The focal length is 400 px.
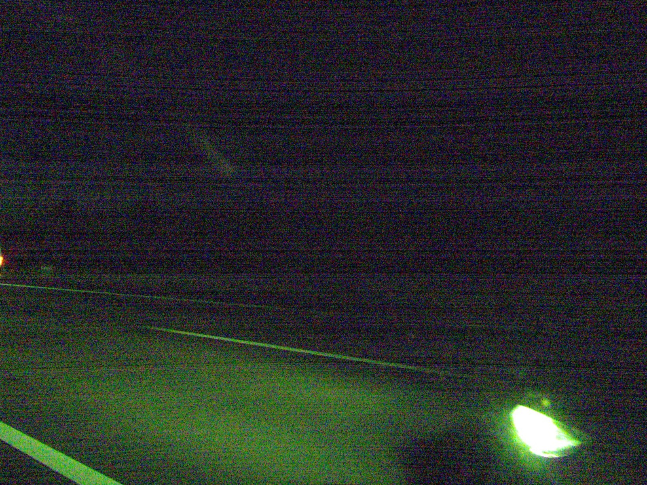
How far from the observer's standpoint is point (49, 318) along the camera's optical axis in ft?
31.3

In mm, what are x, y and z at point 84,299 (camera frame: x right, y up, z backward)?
(-8160, -1882, -13637)

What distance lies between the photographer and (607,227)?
2224 centimetres

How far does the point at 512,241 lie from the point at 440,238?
7745mm

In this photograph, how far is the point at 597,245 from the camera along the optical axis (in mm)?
22042

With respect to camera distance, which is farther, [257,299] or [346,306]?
[257,299]

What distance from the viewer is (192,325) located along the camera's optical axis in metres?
8.72

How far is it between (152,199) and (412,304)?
5034 cm

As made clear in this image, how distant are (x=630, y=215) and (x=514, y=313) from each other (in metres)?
15.9

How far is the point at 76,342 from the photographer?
6.90 metres

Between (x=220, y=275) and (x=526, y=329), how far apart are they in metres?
15.0

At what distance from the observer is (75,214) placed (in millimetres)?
55244

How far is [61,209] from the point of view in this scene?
56.6 metres

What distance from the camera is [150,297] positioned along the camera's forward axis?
47.3ft

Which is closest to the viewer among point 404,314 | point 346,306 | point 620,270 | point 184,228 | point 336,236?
point 404,314

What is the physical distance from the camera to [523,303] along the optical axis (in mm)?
11662

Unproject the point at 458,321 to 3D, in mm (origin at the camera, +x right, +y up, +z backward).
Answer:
(3150, -1786, -9201)

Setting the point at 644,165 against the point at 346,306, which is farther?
the point at 644,165

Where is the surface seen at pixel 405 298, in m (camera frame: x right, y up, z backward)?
(2.80, -1.83, -13.44)

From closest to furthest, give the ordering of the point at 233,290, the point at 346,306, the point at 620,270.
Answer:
the point at 346,306
the point at 233,290
the point at 620,270

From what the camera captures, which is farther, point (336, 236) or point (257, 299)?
point (336, 236)

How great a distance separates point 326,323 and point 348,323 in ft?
1.67

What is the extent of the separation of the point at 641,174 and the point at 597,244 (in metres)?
3.99
